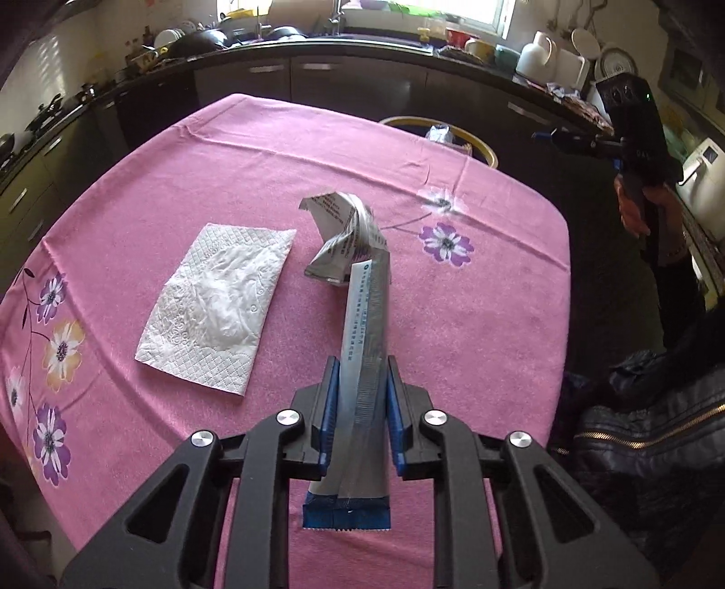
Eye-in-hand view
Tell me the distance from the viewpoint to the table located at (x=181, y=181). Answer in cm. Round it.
approx. 25 cm
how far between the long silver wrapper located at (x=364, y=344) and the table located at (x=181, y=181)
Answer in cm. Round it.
approx. 29 cm
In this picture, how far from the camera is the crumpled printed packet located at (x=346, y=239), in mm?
approx. 163 mm
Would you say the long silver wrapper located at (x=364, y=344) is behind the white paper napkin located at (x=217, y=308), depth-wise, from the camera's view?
nope
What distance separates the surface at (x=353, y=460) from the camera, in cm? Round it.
approx. 9 cm
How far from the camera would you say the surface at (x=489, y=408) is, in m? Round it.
approx. 0.15 m
